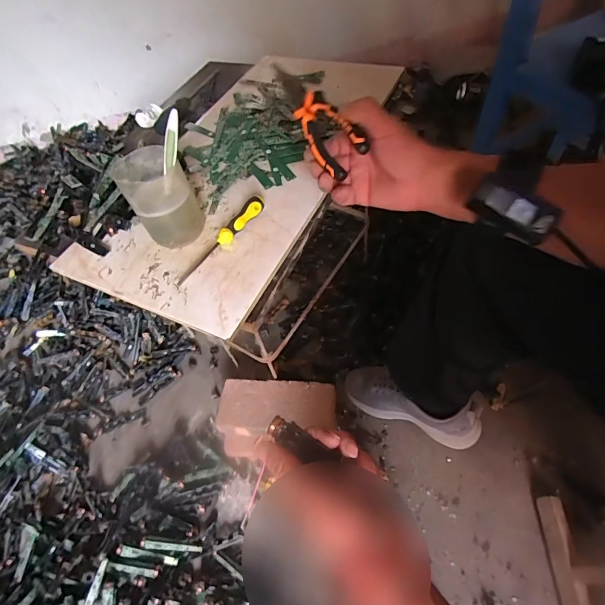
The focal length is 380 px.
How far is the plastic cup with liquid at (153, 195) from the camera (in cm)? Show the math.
Opposite edges: (134, 150), (190, 243)
Physical span ≈ 13.8 cm
Span in the image = sqrt((190 - 134)^2 + (243 - 150)^2) = 109 px
Distance = focal length * physical span / span in the image = 380 * 13.8 / 109 = 48.1 cm
